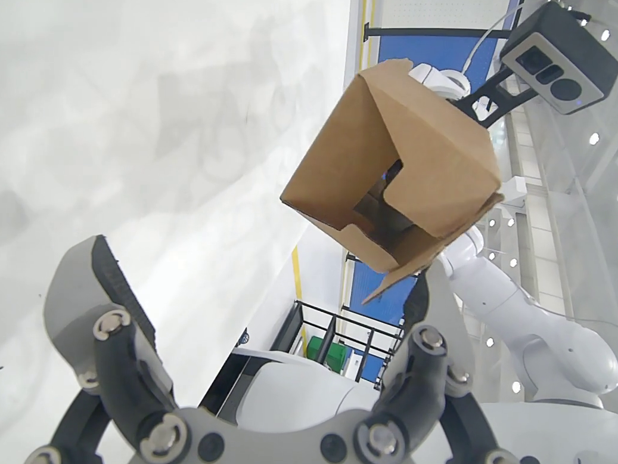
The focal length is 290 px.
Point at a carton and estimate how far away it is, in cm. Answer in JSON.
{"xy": [415, 144], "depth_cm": 12.6}
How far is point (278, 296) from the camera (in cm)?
227.6
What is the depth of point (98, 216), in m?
0.177
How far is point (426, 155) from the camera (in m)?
0.127
